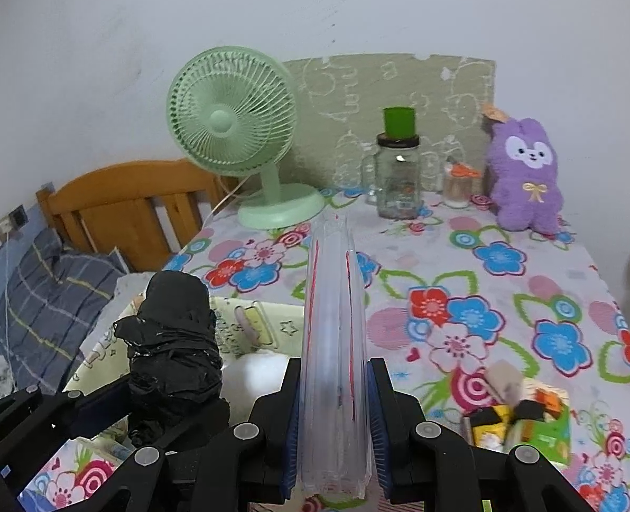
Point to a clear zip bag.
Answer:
(331, 336)

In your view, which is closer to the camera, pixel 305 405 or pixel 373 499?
pixel 305 405

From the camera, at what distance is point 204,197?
805 millimetres

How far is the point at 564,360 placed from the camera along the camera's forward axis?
0.26 m

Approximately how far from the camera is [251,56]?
0.39m

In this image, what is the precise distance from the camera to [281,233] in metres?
0.56

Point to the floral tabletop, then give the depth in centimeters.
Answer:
(496, 294), 36.2 centimeters

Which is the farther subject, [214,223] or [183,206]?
[183,206]

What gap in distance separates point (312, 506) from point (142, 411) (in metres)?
0.16

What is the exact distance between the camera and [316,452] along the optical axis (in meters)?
0.08

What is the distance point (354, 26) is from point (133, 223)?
809mm

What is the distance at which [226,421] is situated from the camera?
13.3 centimetres

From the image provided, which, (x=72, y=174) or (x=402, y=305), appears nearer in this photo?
(x=402, y=305)

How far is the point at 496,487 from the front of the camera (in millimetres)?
55

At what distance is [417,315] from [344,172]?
0.41 metres

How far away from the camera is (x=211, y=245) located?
0.56 metres

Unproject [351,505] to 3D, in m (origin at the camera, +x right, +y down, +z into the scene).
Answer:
(0.025, 0.188, 0.193)

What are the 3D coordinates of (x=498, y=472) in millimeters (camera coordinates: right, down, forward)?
(45, 52, 57)

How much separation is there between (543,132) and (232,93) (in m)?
0.54
